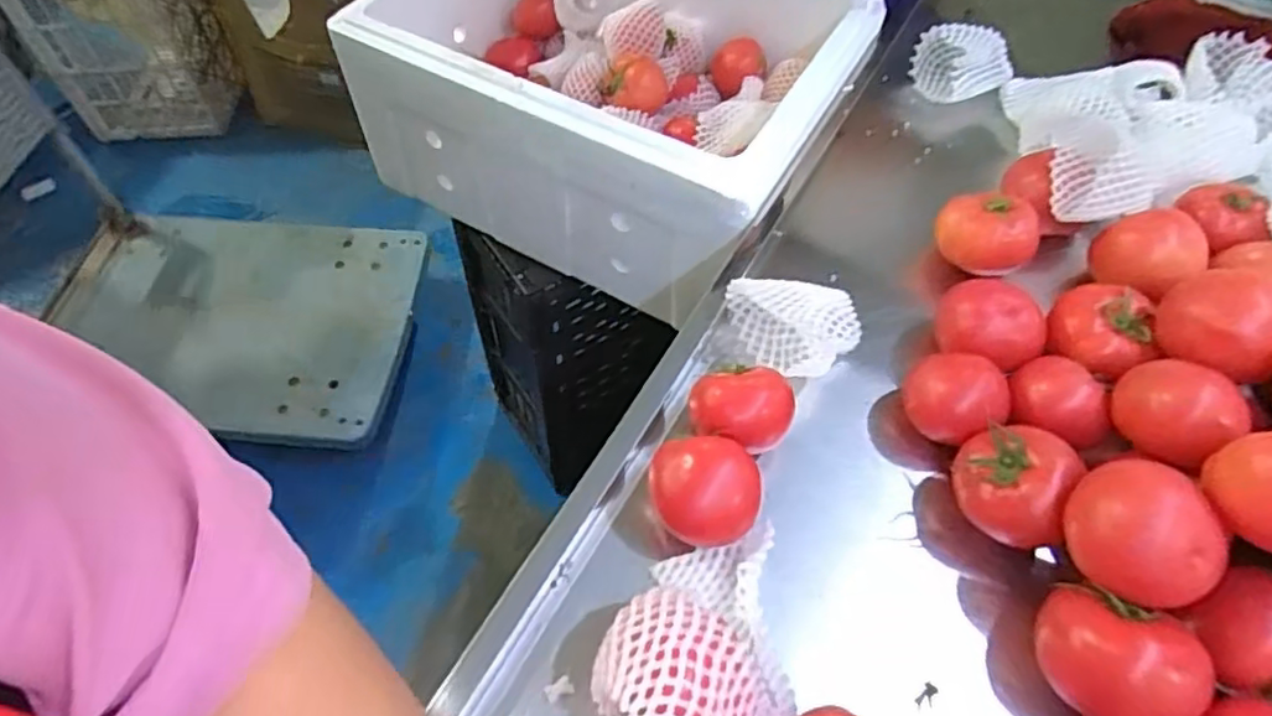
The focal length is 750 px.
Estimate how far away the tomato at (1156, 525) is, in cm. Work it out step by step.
Endpoints: (1062, 533), (1228, 534)
True size ≈ 9.2 cm
Size in the image = √((1228 - 1062)² + (534 - 533)²) = 166 px
Distance from the camera = focal length · true size / size in the image = 750 · 9.2 / 166 = 41.6 cm
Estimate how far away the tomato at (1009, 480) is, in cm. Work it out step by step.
Endpoints: (949, 470), (1086, 470)
True size ≈ 8.8 cm
Size in the image = 1086 - 949 = 137 px
Distance from the camera = focal length · true size / size in the image = 750 · 8.8 / 137 = 48.2 cm
